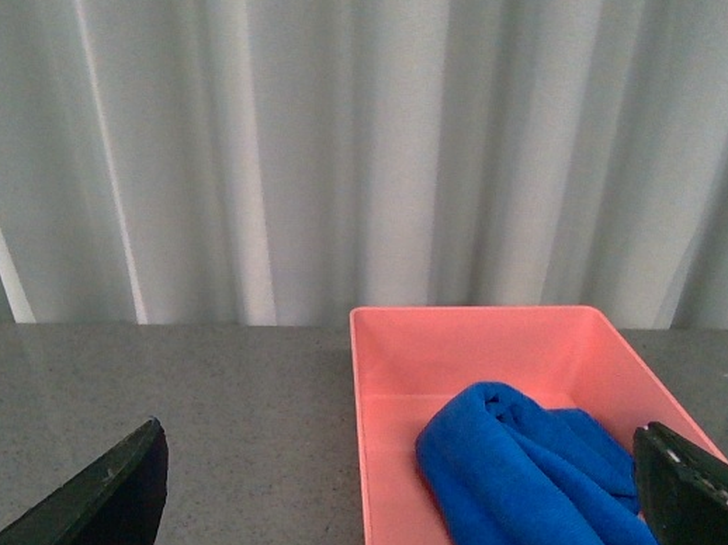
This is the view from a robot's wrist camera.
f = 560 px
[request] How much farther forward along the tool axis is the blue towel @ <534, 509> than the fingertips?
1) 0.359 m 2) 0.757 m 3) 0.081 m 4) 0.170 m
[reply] 4)
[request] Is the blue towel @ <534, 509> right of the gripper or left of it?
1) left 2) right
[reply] 2)
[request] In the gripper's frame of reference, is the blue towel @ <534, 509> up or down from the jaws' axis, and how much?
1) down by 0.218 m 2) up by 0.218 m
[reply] 1)
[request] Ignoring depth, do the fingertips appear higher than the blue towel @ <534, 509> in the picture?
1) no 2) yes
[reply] 2)
